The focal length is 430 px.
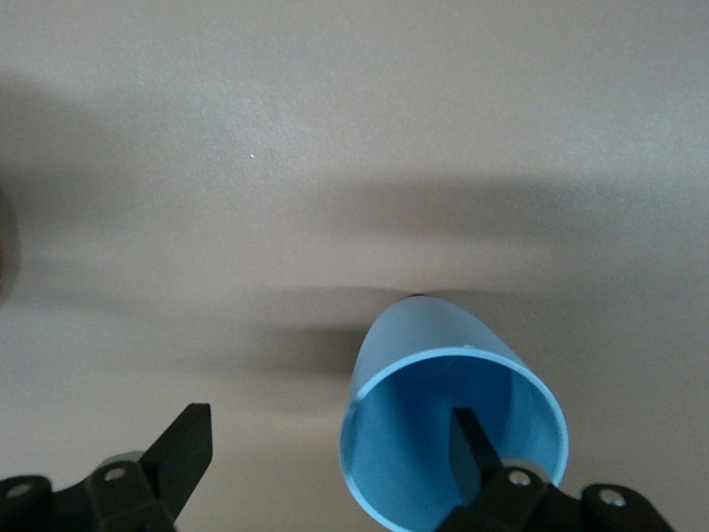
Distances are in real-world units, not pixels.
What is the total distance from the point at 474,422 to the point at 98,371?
0.234 meters

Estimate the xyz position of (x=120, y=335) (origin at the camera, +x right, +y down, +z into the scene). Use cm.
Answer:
(-14.3, 3.9, 25.6)

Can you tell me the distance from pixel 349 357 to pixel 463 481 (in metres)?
0.131

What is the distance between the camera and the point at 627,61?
21.5cm

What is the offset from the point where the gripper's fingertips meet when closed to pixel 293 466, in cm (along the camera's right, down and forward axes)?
(-3.1, 6.3, 11.0)

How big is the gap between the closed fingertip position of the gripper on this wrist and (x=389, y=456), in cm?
3.8

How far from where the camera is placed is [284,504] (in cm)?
28.1

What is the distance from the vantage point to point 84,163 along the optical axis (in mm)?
233

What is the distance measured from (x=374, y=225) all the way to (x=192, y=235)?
0.103m

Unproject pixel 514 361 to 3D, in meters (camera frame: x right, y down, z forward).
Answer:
(0.052, 0.030, 0.142)

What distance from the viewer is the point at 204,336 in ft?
0.836

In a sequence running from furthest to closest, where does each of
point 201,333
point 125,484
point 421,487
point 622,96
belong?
point 201,333
point 622,96
point 421,487
point 125,484

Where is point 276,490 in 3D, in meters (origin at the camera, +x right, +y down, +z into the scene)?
(-0.053, 0.143, 0.279)

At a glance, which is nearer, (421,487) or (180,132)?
(421,487)

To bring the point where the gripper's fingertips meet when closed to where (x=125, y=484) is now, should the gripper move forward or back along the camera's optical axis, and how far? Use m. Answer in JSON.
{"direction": "back", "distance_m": 0.060}

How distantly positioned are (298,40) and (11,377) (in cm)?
26.5

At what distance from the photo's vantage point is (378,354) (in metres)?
0.166

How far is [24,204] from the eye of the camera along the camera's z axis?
0.239 m

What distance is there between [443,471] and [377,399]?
47 mm

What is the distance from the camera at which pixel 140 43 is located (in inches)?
8.59

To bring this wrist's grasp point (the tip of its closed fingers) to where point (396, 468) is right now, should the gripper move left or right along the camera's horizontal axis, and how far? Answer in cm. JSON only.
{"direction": "right", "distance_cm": 2.7}

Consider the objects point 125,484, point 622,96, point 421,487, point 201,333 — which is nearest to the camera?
point 125,484

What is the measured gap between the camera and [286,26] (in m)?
0.215

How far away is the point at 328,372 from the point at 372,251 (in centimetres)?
7.9

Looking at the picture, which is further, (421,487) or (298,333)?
(298,333)

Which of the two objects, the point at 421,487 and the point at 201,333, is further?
the point at 201,333

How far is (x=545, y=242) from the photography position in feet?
0.777
